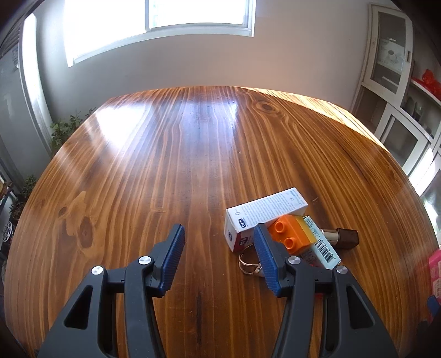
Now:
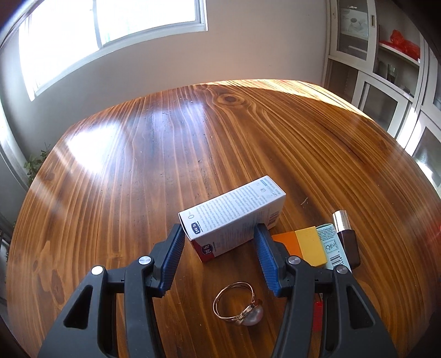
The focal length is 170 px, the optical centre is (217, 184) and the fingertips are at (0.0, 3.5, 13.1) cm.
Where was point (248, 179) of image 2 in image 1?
[275, 175]
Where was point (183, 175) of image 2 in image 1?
[224, 164]
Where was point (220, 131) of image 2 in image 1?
[257, 133]
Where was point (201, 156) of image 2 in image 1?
[240, 150]
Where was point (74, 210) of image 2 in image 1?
[116, 171]
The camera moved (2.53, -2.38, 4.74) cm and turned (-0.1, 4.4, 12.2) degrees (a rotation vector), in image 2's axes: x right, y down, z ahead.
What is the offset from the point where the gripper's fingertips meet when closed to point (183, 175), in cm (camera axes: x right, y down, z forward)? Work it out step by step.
Same point in image 1: (224, 164)
Lens distortion: small
With the camera's turn undone = (224, 164) rotated by (0.1, -4.4, -12.2) degrees = (207, 164)
Parallax in x = 207 - 183 = 24 px
Pixels from centre = 207 - 217 = -10 px
Depth = (focal length · move right - pixels from centre · move ahead) / parallax = (170 · 2.53 - (-10) · 4.74) / 24 = (430.1 - (-47.4)) / 24 = 477.5 / 24 = 19.9 cm
Right of the camera = (x - centre x) · depth / focal length = (183 - 217) · 19.9 / 170 = -4.0 cm
Down from the camera = (y - centre y) · depth / focal length = (175 - 184) · 19.9 / 170 = -1.1 cm
From the fingertips = (right, down, depth) - fingertips = (-4.0, -1.1, 19.9) - (0.0, 3.5, 13.1) = (-4.0, -4.6, 6.8) cm
Between the fingers? no
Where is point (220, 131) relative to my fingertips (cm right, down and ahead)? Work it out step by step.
Same point in image 1: (257, 133)
Lens distortion: too large to triangulate
Depth by eye ≈ 26.5 cm
Right of the camera ≈ 0.5 cm
Down from the camera ≈ -8.5 cm
From the fingertips = (right, down, depth) - fingertips = (0.5, -8.5, 26.5) - (0.0, 3.5, 13.1) = (0.5, -12.0, 13.4) cm
Between the fingers? no
